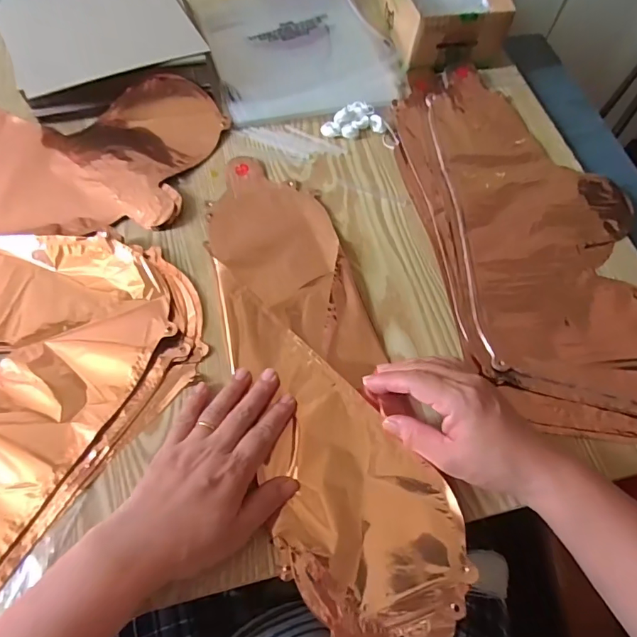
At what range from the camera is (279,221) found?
1.507 feet

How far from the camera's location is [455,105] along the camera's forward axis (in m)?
0.54

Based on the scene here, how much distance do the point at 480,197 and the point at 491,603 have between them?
445mm

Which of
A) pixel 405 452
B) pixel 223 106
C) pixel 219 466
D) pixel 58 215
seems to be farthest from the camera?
pixel 223 106

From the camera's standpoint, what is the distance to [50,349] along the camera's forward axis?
374 mm

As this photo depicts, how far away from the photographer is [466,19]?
529mm

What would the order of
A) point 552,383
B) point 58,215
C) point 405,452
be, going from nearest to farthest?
point 405,452 < point 552,383 < point 58,215

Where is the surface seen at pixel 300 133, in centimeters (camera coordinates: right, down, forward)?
(-2.1, -21.6, 52.3)

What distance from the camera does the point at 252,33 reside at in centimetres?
59.3

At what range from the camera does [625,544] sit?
27.6 cm

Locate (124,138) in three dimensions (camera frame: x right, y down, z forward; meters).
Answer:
(-0.219, -0.203, 0.506)

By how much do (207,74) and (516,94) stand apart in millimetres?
388

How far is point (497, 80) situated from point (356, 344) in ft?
1.43

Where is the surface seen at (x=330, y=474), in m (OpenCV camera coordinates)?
(0.010, 0.122, 0.343)

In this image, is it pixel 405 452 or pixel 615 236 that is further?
pixel 615 236

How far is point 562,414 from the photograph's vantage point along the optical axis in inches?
14.76

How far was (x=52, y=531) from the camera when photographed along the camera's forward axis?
1.039 feet

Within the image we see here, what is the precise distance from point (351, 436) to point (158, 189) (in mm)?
315

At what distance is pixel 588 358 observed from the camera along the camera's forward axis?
1.291 feet

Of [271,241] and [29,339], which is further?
[271,241]

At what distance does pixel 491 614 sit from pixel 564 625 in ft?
0.85

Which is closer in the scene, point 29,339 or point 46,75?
point 29,339

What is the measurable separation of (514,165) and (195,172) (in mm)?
352
